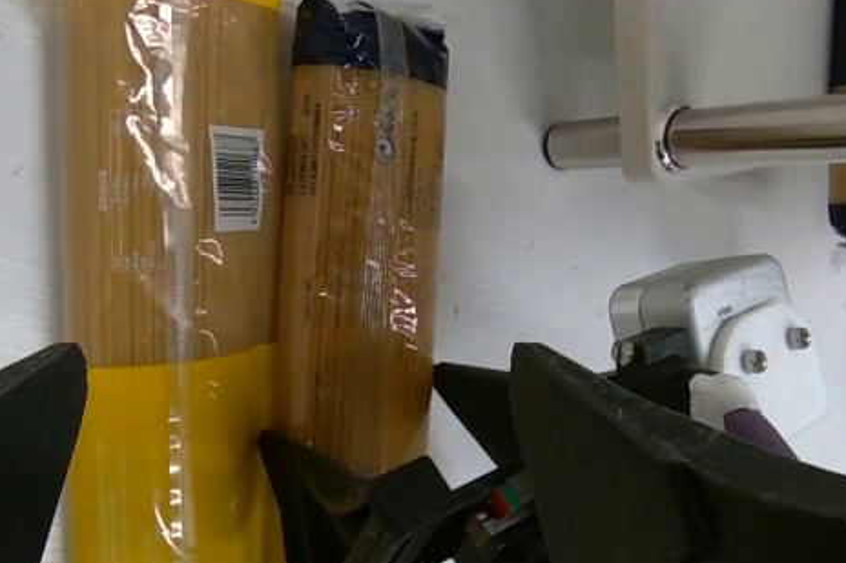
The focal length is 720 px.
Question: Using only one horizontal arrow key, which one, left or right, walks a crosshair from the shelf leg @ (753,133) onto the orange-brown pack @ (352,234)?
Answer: left

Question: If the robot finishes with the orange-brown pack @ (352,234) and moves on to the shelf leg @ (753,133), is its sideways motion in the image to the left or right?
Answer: right

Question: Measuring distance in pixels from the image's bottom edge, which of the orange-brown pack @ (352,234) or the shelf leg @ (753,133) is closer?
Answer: the orange-brown pack

